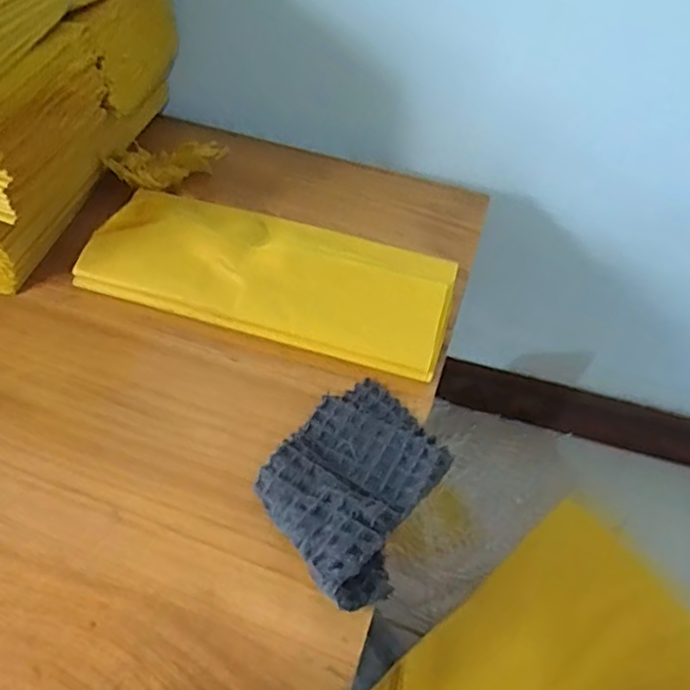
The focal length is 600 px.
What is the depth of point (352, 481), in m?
0.41
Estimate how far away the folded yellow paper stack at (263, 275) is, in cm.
53.2
